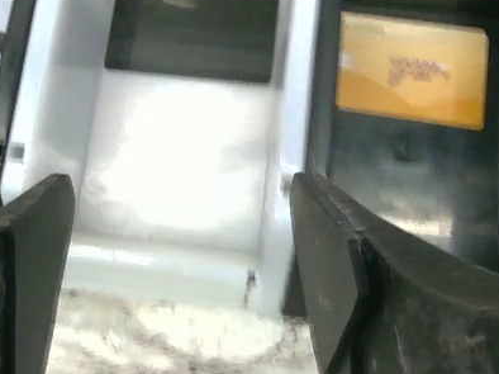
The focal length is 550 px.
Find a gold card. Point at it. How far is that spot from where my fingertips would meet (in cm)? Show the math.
Where the fingertips would meet: pixel (182, 184), depth ≈ 14.9 cm
Gold card: pixel (414, 62), depth ≈ 29.6 cm
Ahead = object depth - fingertip depth = 29.6 - 14.9 = 14.7 cm
Right of the fingertips ≈ 11.8 cm
Down from the fingertips ≈ -4.7 cm
Straight-line distance = √(ahead² + right² + down²) = √(14.7² + 11.8² + (-4.7)²) = 19.4 cm
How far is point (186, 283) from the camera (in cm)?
24.6
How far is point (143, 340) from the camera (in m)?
0.281
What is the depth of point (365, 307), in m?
0.088
